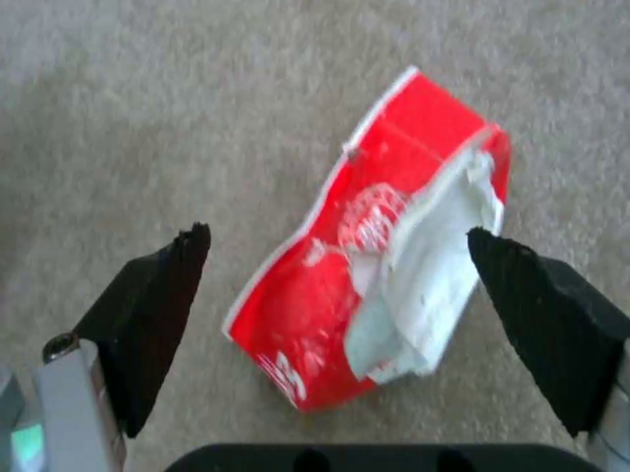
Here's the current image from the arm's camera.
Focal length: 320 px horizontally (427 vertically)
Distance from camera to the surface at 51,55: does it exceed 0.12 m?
yes

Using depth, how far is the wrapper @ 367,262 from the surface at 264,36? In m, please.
0.187 m

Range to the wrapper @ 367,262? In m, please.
0.175 m

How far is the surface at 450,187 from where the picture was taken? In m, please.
0.151 m

